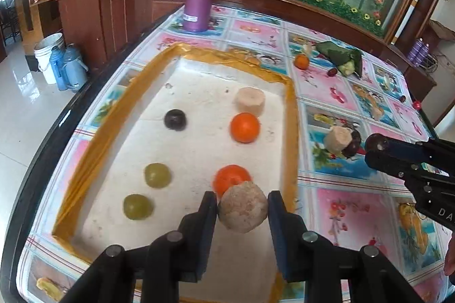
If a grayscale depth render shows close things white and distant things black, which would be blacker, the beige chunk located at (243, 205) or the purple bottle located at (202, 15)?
the purple bottle
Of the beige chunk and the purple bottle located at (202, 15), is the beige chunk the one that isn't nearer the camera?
no
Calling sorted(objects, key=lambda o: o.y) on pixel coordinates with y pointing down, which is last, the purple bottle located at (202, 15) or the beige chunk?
the beige chunk
